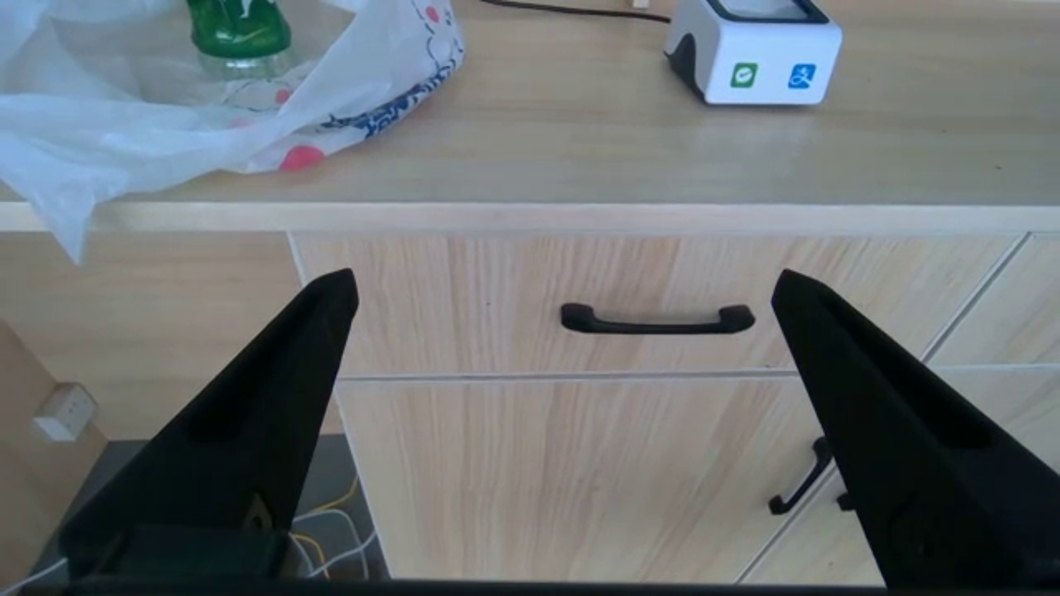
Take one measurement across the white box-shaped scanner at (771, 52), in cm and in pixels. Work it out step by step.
Physical size ≈ 13.0 cm
Opposite edges: (666, 52), (838, 52)
Size in pixels = 838 − 666 = 172 px
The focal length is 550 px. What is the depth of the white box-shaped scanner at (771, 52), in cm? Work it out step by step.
Depth = focal length × physical size / size in pixels = 550 × 13.0 / 172 = 41.6 cm
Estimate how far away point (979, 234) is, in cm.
34.2
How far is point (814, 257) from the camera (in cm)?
34.7
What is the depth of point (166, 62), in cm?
40.1
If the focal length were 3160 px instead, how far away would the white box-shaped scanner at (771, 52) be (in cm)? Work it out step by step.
Depth = focal length × physical size / size in pixels = 3160 × 13.0 / 172 = 238.8 cm
